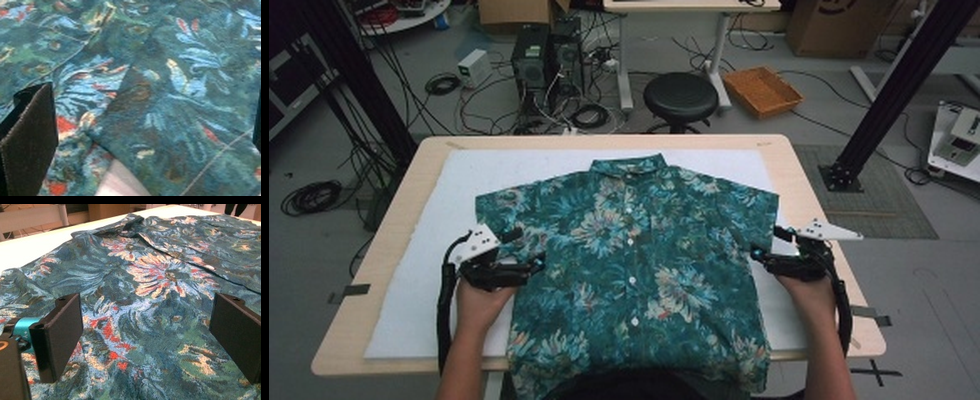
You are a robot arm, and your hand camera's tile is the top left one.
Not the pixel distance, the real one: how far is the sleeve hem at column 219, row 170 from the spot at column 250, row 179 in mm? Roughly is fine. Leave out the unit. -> 14
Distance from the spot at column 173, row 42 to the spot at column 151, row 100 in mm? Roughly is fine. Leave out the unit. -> 57
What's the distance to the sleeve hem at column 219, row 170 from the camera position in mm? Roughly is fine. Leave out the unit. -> 136
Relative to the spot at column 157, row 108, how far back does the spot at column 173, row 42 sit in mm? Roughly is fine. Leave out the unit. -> 43
